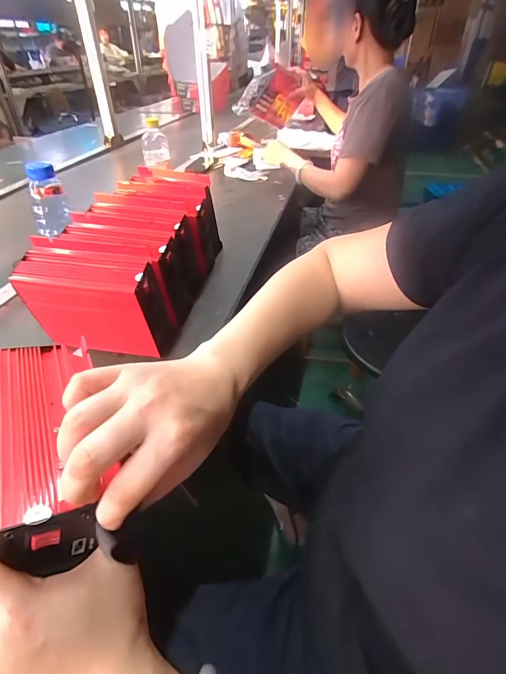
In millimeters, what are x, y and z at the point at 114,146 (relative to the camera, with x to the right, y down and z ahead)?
(-563, -772, 1497)

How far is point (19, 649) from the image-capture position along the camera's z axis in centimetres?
19.2

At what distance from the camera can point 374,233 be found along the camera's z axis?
37.4 cm

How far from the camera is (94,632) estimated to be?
207mm

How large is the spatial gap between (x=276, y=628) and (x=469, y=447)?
376mm

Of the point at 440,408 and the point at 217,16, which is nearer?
the point at 440,408

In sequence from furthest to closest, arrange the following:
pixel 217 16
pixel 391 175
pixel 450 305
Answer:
pixel 217 16 → pixel 391 175 → pixel 450 305

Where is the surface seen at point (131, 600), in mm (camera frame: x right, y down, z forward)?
(-75, 163, 228)

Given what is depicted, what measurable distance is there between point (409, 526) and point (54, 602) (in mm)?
204

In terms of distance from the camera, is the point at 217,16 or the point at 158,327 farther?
the point at 217,16

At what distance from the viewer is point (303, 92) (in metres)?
1.24

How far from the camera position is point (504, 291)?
0.23 m

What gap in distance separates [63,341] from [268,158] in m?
0.92

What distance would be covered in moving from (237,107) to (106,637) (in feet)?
4.41

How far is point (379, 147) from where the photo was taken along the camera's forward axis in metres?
0.92

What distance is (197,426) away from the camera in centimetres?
22.4

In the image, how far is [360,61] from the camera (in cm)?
91.9

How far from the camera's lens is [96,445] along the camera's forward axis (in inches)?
7.55

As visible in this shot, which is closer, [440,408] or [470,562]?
[470,562]

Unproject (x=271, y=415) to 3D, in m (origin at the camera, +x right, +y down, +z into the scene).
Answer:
(0.037, 0.155, 0.727)

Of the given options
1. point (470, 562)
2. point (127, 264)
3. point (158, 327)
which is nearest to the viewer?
point (470, 562)

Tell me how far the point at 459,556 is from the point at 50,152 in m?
2.23

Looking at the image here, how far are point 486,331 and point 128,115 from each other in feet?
7.53
